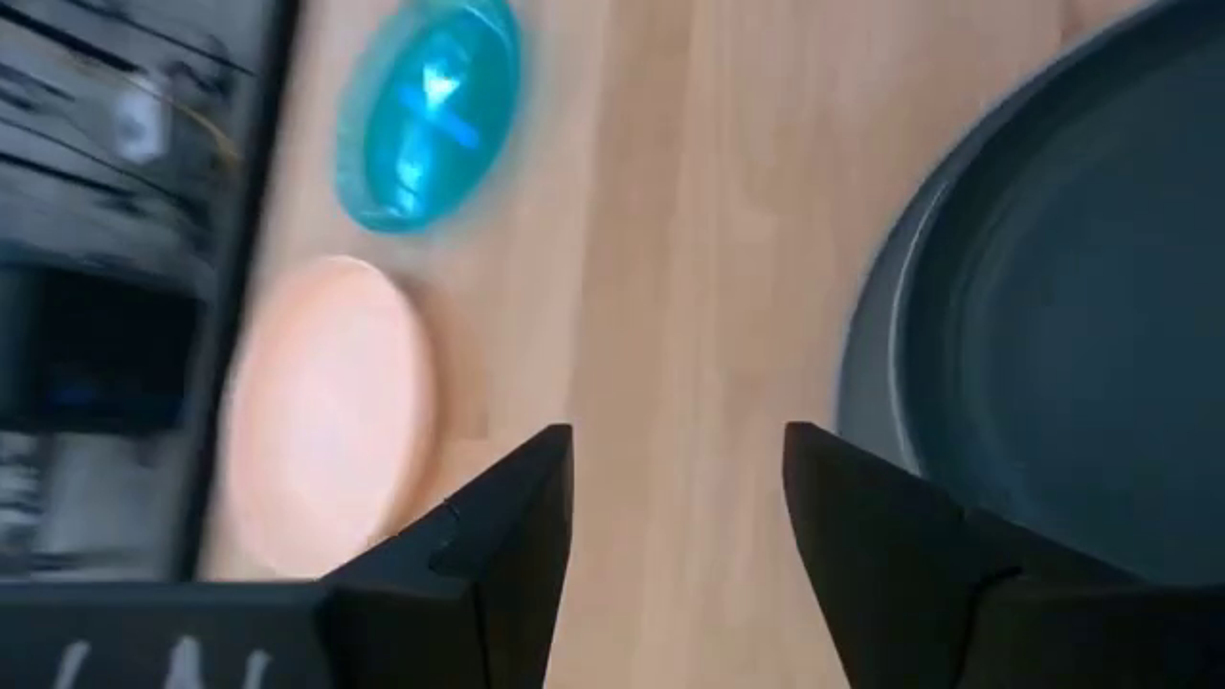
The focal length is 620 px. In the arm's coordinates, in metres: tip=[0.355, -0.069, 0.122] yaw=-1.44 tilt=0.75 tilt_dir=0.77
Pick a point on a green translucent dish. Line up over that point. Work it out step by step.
Green translucent dish: at (431, 96)
Where the gripper would land: (826, 478)
Error right in the image ≈ -0.214 m
Error up in the image ≈ 0.230 m
Image right, in the arm's axes = (cos(yaw), sin(yaw)) = (cos(-1.44), sin(-1.44)) = (0.130, -0.991)
Image up, in the arm's axes = (-sin(yaw), cos(yaw)) = (0.991, 0.130)
Move = error right · image right + error up · image up = -0.214 · (0.130, -0.991) + 0.230 · (0.991, 0.130) = (0.200, 0.242) m
Goal = tip + move = (0.355, -0.069) + (0.200, 0.242) = (0.555, 0.173) m
Distance to move = √(0.200² + 0.242²) = 0.314 m
Lined up before the move (within 0.02 m)? 0.314 ≥ 0.02, so no
